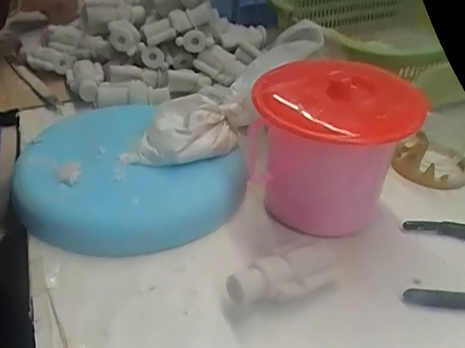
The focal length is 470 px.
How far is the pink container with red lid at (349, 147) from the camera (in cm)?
34.5
